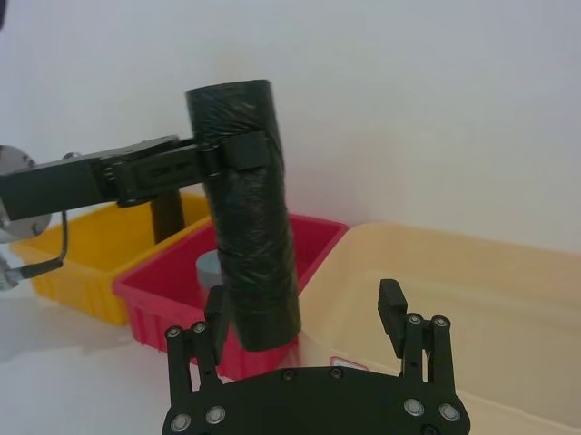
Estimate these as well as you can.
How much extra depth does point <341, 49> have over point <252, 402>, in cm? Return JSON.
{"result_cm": 30.9}

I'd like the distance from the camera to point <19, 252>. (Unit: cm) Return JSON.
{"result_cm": 40.7}

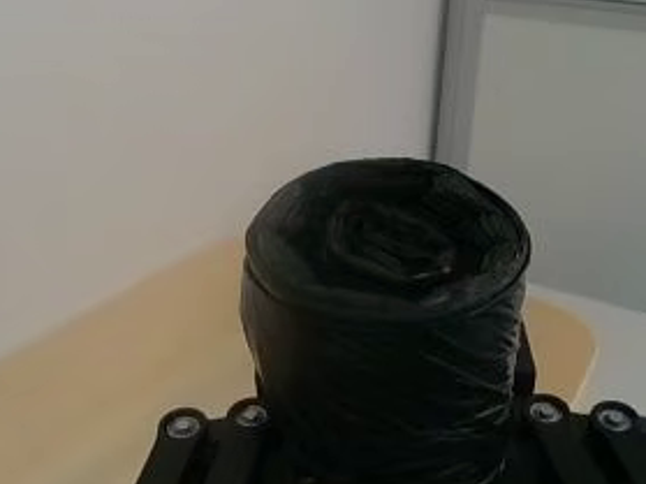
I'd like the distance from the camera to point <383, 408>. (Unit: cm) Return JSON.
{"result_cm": 14.4}

